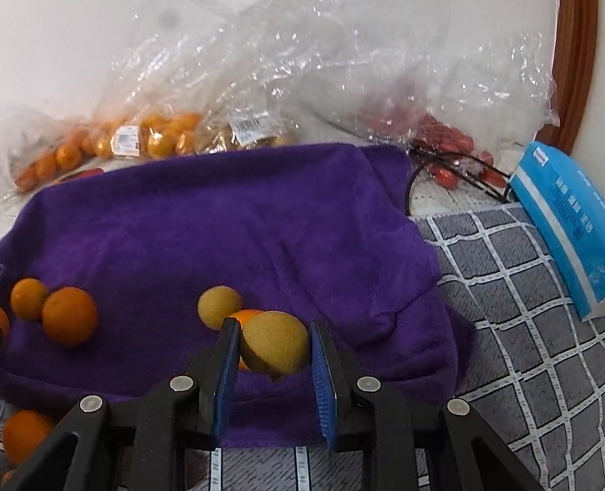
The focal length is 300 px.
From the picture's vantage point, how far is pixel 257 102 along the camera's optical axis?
261 mm

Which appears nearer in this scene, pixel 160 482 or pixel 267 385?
pixel 160 482

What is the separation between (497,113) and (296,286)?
0.329 meters

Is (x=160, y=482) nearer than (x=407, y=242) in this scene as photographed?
Yes

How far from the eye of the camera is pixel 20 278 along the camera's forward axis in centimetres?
17.2

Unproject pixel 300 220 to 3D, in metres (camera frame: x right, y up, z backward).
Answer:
(-0.001, 0.019, -0.227)

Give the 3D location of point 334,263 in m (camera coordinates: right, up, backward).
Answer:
(0.022, -0.012, -0.199)

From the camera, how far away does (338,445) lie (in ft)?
0.212

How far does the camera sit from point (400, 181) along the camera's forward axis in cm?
25.3

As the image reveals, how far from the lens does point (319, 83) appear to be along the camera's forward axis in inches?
9.46

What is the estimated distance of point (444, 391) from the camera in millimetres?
111

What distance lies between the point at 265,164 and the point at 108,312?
6.72 inches

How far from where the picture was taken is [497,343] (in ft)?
0.477

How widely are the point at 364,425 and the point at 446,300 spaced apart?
129mm

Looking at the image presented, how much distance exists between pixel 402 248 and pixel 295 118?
0.579 feet

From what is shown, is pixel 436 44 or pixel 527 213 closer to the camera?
pixel 436 44

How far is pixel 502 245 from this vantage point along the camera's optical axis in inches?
7.98
